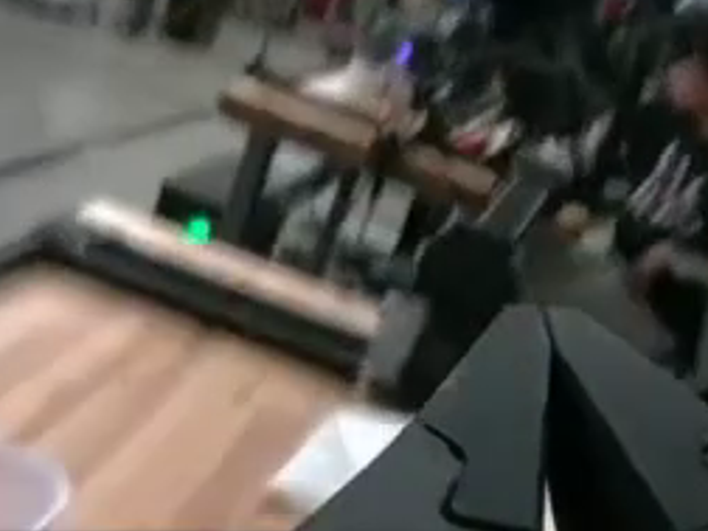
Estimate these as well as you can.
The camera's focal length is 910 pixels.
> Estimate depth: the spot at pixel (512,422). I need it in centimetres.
7.4 cm
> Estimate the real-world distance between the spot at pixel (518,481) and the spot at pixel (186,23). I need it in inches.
211.1 in
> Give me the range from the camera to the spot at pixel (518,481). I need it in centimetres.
6.5 cm
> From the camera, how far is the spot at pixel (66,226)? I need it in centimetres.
91.3 cm
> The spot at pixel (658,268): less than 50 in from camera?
no
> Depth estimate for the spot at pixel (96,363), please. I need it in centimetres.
71.7 cm
